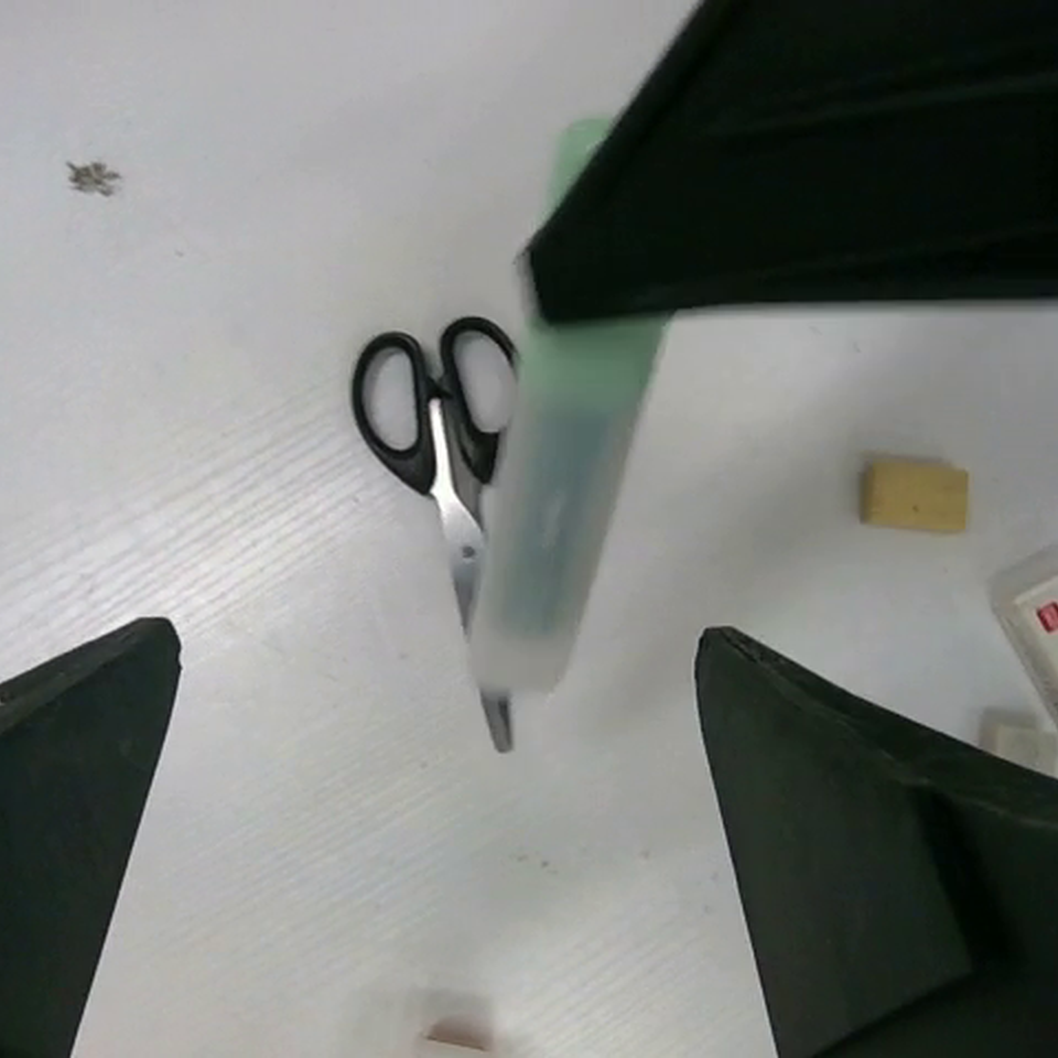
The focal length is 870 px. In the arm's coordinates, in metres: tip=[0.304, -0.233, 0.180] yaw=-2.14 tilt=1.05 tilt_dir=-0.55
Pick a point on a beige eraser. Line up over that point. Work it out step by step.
Beige eraser: at (909, 494)
Spot straight below the gripper: (460, 664)
Error right in the image ≈ 0.156 m
Error up in the image ≈ 0.058 m
Image right, in the arm's axes = (cos(yaw), sin(yaw)) = (cos(-2.14), sin(-2.14)) = (-0.539, -0.842)
Image up, in the arm's axes = (-sin(yaw), cos(yaw)) = (0.842, -0.539)
Move = error right × image right + error up × image up = 0.156 × (-0.539, -0.842) + 0.058 × (0.842, -0.539) = (-0.035, -0.163) m
New position = tip + move = (0.304, -0.233) + (-0.035, -0.163) = (0.269, -0.396) m
Length of the move = √((-0.035)² + (-0.163)²) = 0.167 m
Lined up before the move (within 0.02 m)? 0.167 ≥ 0.02, so no
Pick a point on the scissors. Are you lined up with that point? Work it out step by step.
Scissors: at (450, 461)
Spot straight below the gripper: (460, 664)
Error right in the image ≈ -0.004 m
Error up in the image ≈ 0.072 m
Image right, in the arm's axes = (cos(yaw), sin(yaw)) = (cos(-2.14), sin(-2.14)) = (-0.539, -0.842)
Image up, in the arm's axes = (-sin(yaw), cos(yaw)) = (0.842, -0.539)
Move = error right × image right + error up × image up = -0.004 × (-0.539, -0.842) + 0.072 × (0.842, -0.539) = (0.063, -0.035) m
New position = tip + move = (0.304, -0.233) + (0.063, -0.035) = (0.367, -0.268) m
Length of the move = √(0.063² + (-0.035)²) = 0.072 m
Lined up (within 0.02 m)? 0.072 ≥ 0.02, so no
